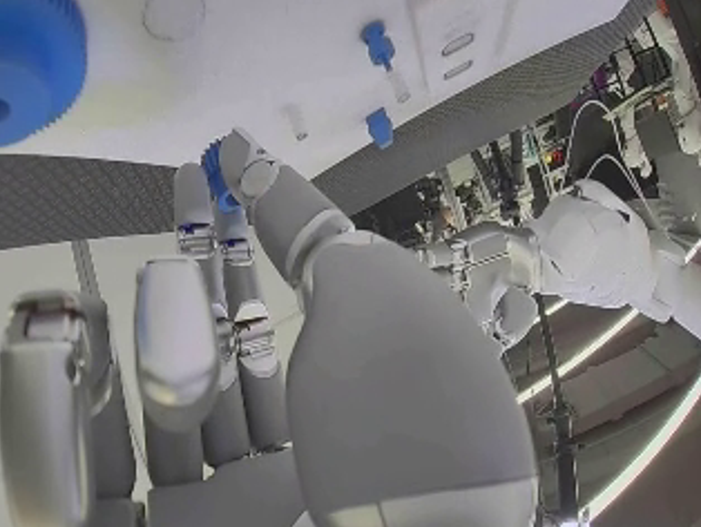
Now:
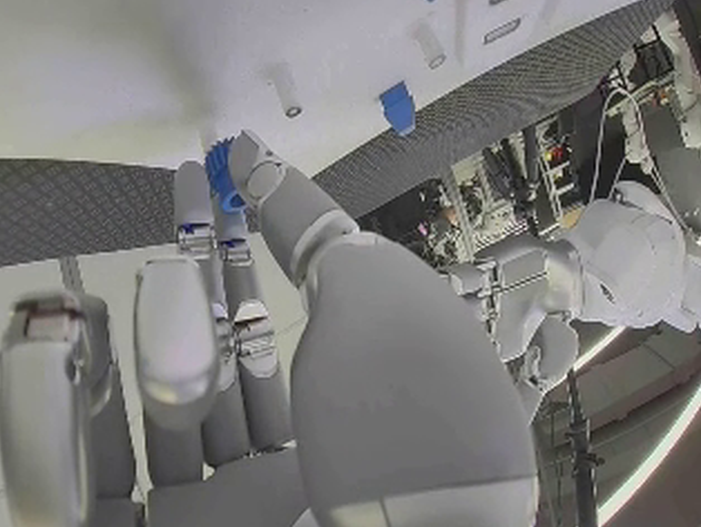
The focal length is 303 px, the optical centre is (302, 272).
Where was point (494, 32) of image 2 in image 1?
[451, 71]
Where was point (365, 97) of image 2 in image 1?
[354, 119]
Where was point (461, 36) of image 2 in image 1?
[424, 77]
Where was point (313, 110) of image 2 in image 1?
[316, 134]
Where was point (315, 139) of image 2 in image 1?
[317, 150]
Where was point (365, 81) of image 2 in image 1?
[354, 109]
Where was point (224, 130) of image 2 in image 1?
hidden
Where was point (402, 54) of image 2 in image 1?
[380, 92]
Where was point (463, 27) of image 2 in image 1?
[425, 72]
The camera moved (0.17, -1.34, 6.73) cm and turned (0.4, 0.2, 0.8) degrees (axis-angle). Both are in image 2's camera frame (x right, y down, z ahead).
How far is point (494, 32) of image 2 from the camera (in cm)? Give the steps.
Same point in image 1: (451, 71)
Lens distortion: too large to triangulate
Depth ≈ 13.6 cm
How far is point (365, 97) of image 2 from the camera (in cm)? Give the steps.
Same point in image 1: (354, 119)
Lens distortion: too large to triangulate
Depth ≈ 18.2 cm
